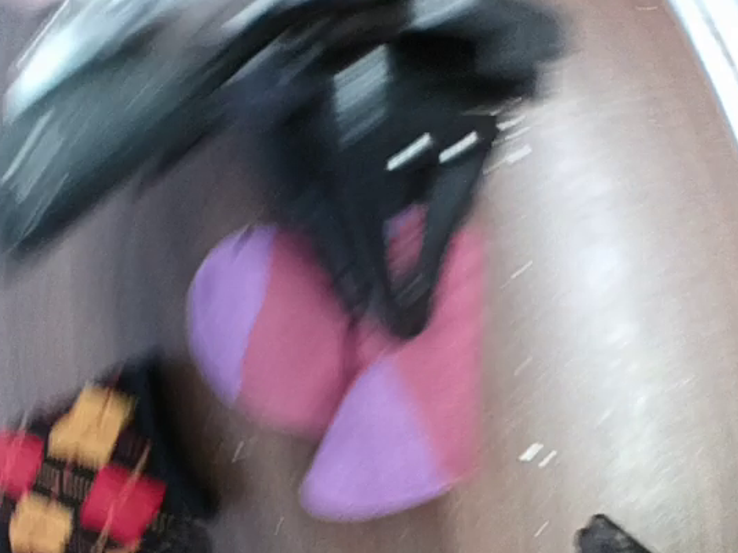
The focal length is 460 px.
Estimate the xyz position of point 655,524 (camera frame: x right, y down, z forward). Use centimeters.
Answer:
(11.4, 9.8, 14.2)

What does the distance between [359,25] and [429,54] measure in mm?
32

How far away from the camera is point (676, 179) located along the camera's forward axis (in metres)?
0.162

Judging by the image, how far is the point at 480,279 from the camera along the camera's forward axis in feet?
0.552

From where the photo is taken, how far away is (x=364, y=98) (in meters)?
0.104

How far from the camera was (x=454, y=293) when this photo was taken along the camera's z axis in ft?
0.509

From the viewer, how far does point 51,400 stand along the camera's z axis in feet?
0.648

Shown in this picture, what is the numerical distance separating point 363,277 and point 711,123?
0.172m

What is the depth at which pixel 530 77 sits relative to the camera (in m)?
0.116

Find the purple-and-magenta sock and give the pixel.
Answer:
(351,375)

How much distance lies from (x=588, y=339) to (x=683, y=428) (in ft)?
0.183

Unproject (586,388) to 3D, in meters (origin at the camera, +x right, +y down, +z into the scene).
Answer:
(0.081, 0.041, 0.157)

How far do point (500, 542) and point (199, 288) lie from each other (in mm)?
154

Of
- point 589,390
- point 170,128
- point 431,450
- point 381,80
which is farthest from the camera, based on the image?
point 589,390

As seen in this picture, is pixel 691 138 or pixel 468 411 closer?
pixel 468 411

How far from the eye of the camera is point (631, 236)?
162 mm

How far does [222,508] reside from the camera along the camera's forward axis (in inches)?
6.82

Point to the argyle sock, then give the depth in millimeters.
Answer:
(75, 491), 175 millimeters

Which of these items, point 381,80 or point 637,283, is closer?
point 381,80
